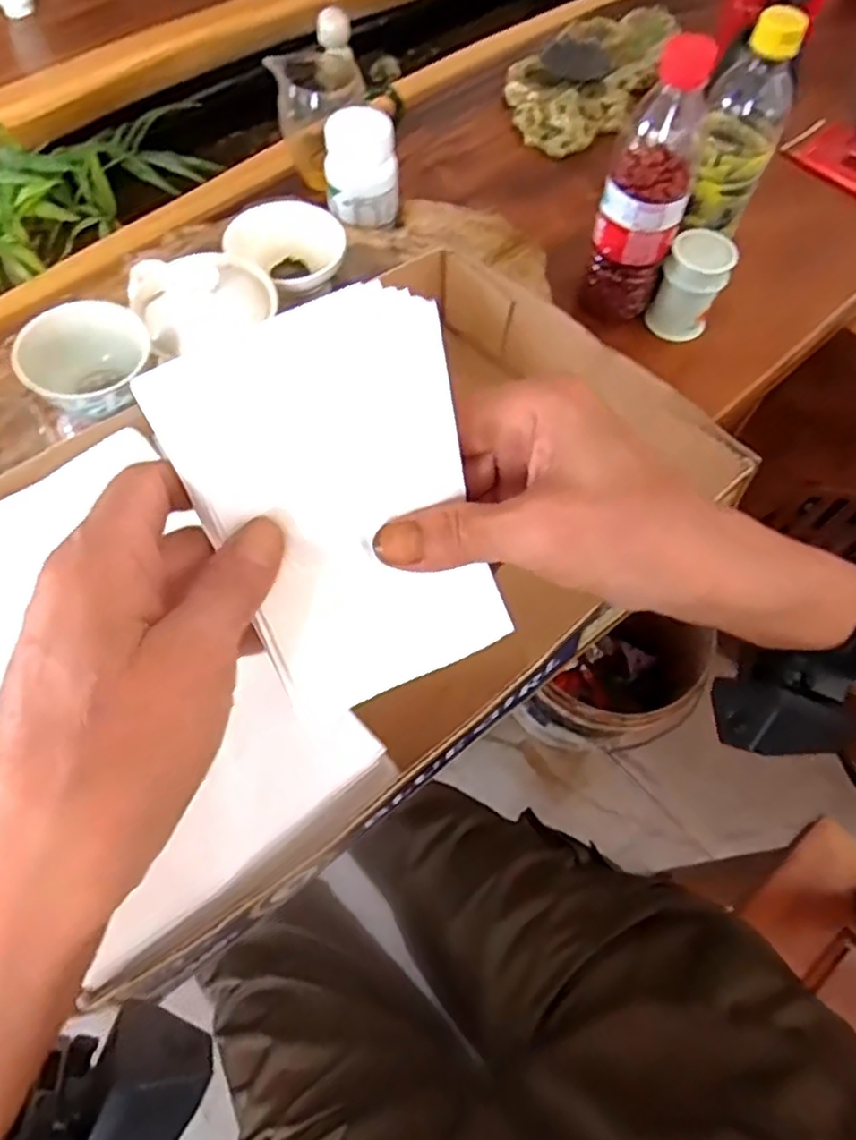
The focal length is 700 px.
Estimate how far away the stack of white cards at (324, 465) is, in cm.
25.5
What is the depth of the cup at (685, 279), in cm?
59.2
